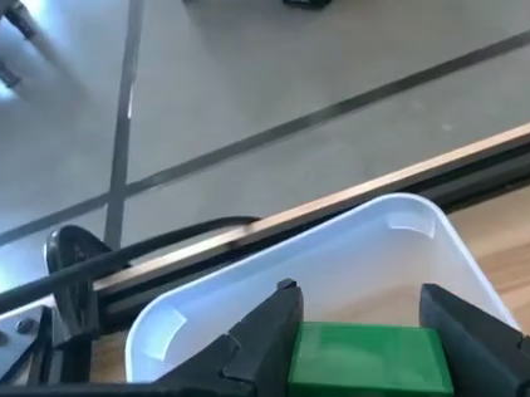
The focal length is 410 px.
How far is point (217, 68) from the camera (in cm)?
188.2
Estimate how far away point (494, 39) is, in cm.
155.0
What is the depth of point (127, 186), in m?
1.58
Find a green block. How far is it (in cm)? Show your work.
Position in the image: (369, 385)
Endpoints: (289, 387), (451, 387)
Size in the image = 451 - 289 = 162 px
Real size ≈ 3.0 cm
Distance = focal length · real size / size in the image = 410 · 3.0 / 162 = 7.6 cm
